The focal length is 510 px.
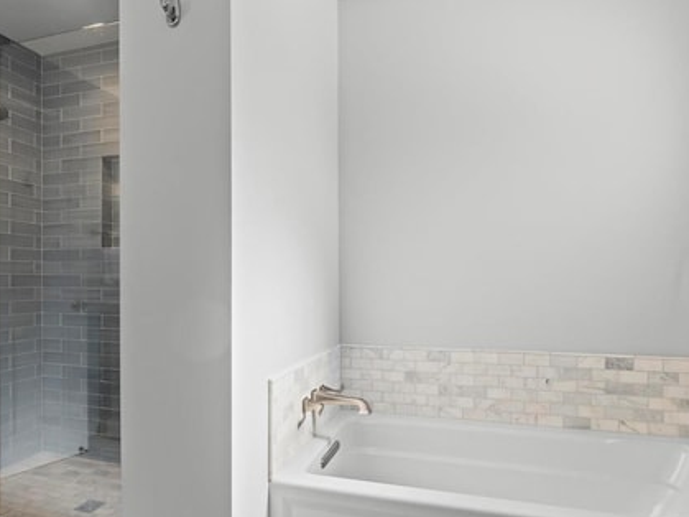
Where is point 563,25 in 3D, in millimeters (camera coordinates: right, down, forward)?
(949, -1010, 2317)

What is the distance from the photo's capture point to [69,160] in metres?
2.02

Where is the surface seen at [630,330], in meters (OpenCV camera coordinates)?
(1.20, 0.30, 2.19)

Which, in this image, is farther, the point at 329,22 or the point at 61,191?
the point at 329,22

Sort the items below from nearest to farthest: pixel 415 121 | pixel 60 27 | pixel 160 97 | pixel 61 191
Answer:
pixel 160 97 < pixel 61 191 < pixel 415 121 < pixel 60 27

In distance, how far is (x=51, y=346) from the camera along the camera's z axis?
80.5 inches

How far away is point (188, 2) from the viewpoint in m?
1.50

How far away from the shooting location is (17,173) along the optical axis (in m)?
2.11

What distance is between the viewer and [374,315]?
8.20 ft

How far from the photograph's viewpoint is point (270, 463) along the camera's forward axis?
1.66 m

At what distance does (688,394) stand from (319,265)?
1.59m

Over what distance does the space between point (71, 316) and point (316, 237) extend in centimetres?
105

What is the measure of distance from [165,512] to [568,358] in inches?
67.6

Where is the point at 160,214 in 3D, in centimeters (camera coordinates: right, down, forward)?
(-55, -13, 151)

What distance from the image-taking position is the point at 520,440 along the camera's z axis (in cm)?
219

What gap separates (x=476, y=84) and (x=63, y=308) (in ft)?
6.70

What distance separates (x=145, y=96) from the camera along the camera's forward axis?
1541 millimetres

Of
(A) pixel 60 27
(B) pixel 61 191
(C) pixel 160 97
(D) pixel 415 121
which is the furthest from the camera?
(A) pixel 60 27

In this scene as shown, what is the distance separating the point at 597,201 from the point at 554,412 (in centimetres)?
93

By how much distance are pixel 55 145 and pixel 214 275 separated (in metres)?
1.11

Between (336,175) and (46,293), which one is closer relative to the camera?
(46,293)

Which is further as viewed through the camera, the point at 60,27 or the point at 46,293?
the point at 60,27

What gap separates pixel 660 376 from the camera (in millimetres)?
2131
